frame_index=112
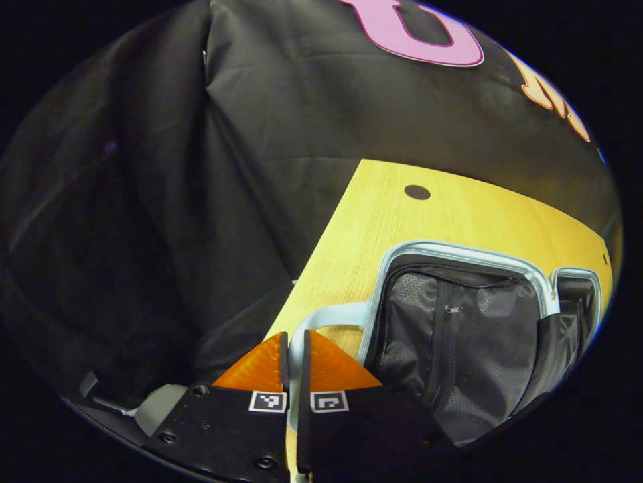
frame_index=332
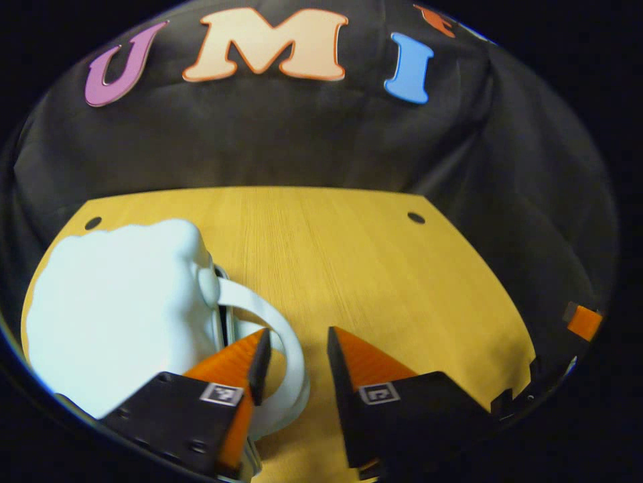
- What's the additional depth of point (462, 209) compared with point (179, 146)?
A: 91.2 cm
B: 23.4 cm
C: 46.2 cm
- B
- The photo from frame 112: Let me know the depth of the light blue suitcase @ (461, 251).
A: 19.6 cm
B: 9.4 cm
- A
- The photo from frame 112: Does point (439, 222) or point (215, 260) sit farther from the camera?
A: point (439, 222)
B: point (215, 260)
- B
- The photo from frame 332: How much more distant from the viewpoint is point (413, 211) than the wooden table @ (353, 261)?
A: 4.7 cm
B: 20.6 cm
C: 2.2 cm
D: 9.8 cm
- B
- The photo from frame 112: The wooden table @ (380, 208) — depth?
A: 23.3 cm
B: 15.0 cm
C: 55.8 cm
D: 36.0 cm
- D
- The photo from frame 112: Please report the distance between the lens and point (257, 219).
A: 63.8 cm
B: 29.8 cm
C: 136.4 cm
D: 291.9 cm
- A
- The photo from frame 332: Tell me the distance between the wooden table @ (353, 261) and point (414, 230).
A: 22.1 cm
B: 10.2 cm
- A
